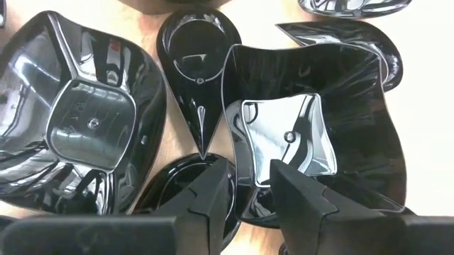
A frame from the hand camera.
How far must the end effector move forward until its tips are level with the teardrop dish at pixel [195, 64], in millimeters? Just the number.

51

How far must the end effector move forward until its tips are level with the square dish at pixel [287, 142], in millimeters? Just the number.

34

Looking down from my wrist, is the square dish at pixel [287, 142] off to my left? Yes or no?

No

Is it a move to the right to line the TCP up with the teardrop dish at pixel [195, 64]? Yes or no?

No

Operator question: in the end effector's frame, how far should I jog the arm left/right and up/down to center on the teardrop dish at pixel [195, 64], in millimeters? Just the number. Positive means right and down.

(-30, -43)

